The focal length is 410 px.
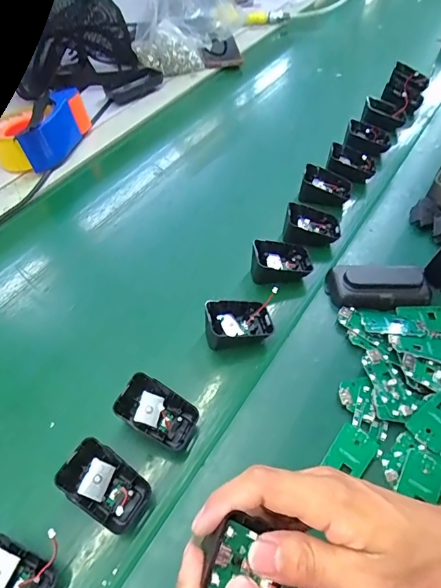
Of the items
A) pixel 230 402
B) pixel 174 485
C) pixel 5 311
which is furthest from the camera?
pixel 5 311

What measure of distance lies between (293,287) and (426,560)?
12.41 inches

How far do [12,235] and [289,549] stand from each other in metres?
0.520

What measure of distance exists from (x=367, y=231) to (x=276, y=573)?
416 millimetres

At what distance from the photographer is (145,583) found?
0.304 meters

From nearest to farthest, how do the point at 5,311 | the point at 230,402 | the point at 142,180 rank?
1. the point at 230,402
2. the point at 5,311
3. the point at 142,180

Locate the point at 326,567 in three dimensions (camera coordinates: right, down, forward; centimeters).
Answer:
(5.2, 13.4, 20.9)

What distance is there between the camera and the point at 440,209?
53.0 centimetres

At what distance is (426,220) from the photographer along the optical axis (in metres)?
0.526

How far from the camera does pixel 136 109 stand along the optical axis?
0.719 metres

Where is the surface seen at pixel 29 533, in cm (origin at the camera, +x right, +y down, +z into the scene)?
(-22.1, 27.6, 47.8)

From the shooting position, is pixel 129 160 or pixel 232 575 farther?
pixel 129 160

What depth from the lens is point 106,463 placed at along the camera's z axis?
0.343 m

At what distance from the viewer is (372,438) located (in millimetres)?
368

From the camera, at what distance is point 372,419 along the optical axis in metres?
0.379

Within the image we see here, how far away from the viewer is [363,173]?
58.5cm

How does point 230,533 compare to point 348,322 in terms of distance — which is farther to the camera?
point 348,322

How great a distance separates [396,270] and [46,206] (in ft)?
1.581

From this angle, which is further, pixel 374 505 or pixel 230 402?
pixel 230 402

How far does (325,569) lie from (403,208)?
474 mm

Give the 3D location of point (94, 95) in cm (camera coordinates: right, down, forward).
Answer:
(-23.3, -36.7, 74.0)

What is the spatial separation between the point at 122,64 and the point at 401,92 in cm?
53.2

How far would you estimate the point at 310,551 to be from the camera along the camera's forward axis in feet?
0.704
